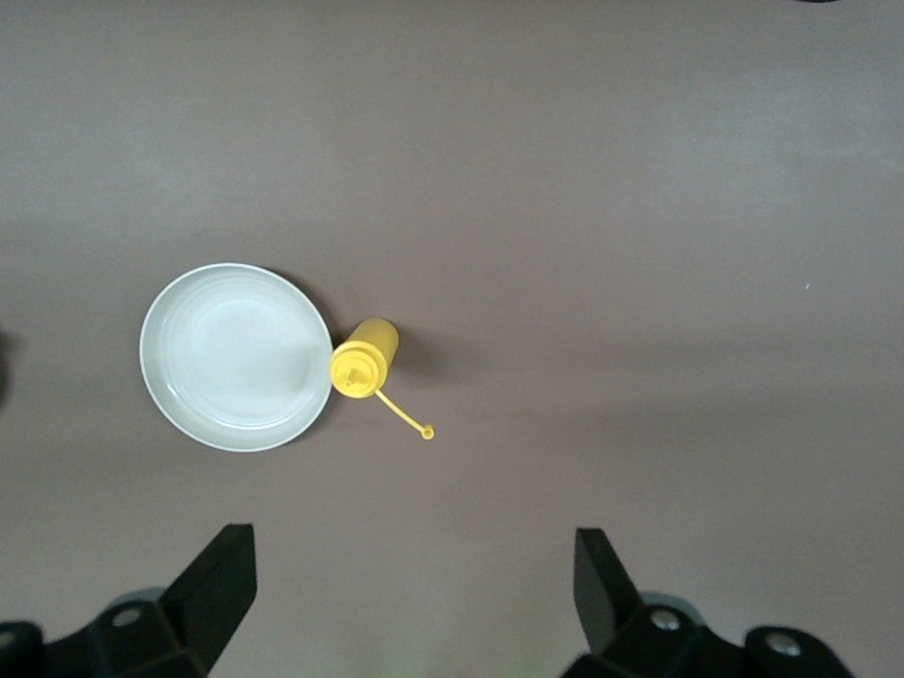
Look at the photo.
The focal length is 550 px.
1. How far forward of the tool tip is the yellow squeeze bottle at [359, 363], along the tool axis?
[A] 0.482 m
[B] 0.272 m
[B]
2. What two moves in the plane normal to the approach direction would put the TCP in line with the yellow squeeze bottle at [359, 363]?
[A] 0.062 m to the right, 0.011 m up
[B] 0.062 m to the left, 0.011 m up
[B]
